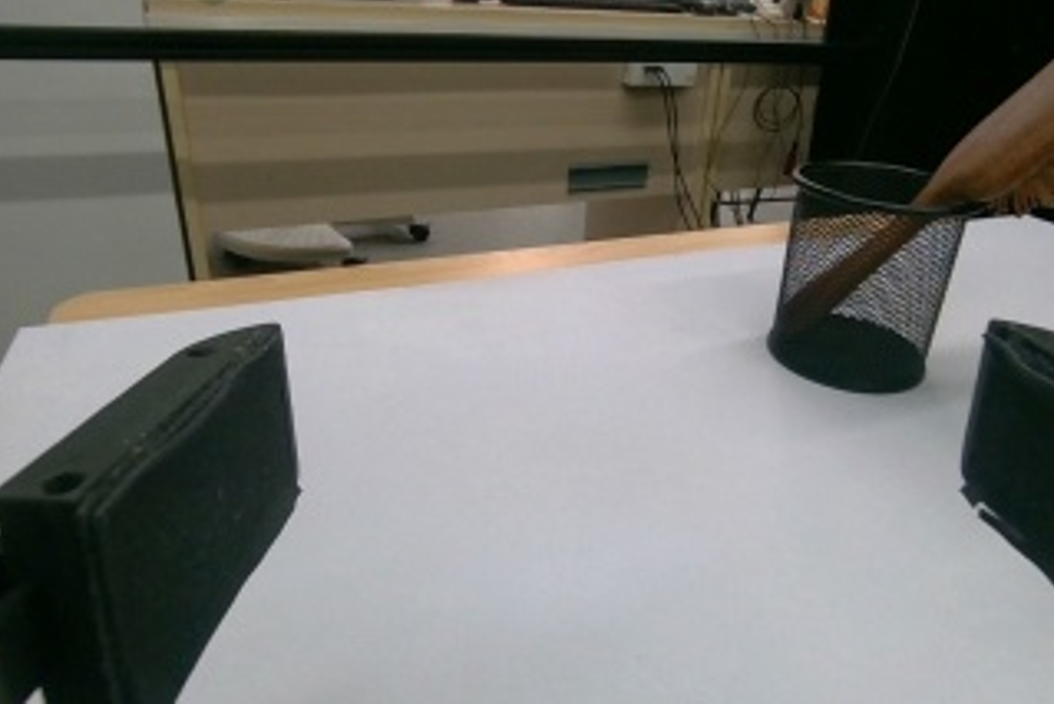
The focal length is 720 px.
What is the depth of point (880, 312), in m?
0.344
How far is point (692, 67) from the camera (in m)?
1.621
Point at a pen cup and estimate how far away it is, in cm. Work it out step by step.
Pixel: (877, 246)
Edge pixels: (788, 263), (944, 291)
Apparent size = √((944 − 788)² + (291 − 263)²) = 158 px
Physical size ≈ 7.4 cm
Distance = focal length × physical size ÷ apparent size = 720 × 7.4 ÷ 158 = 33.7 cm
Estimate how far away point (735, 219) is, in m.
1.859
